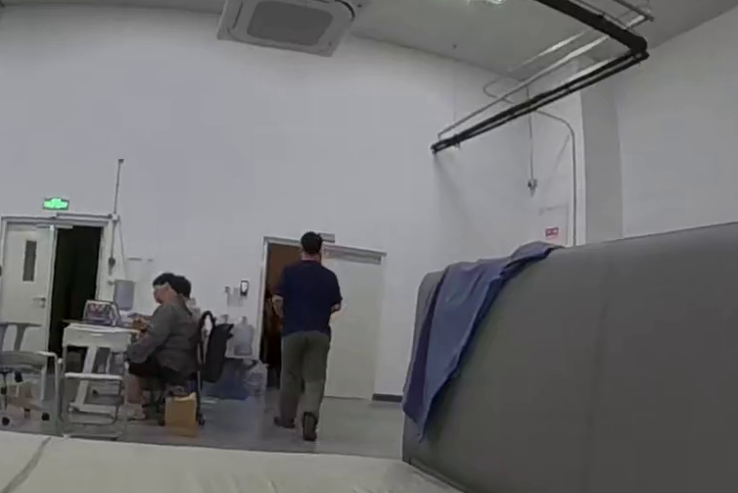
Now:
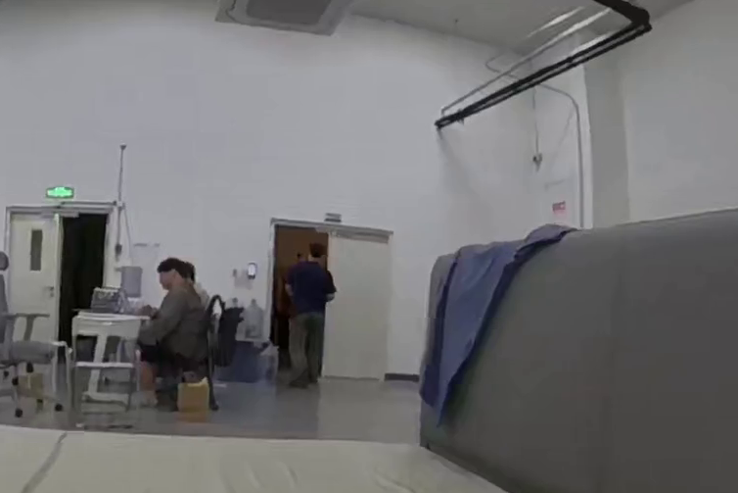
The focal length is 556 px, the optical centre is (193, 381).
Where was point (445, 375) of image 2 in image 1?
[429, 391]
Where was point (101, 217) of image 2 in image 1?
[95, 229]
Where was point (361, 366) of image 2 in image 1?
[349, 386]
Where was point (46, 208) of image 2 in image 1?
[41, 219]
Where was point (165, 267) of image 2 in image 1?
[160, 281]
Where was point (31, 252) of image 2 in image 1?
[25, 262]
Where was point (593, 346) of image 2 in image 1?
[575, 362]
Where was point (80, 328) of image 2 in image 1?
[71, 339]
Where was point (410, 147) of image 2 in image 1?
[405, 170]
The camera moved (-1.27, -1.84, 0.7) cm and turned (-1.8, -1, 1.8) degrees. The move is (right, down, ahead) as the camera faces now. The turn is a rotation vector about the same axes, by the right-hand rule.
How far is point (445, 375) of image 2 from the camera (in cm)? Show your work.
Match in image 1: (429, 391)
Lens distortion: too large to triangulate
Estimated depth ≈ 119.1 cm
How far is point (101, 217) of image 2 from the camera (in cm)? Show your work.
Match in image 1: (95, 229)
Lens distortion: small
Without the rotation = (95, 229) rotated by (1.8, 1, -1.8) degrees = (99, 214)
Parallax in y = 214 − 217 = -3 px, too small to triangulate
Estimated depth ≈ 701.3 cm
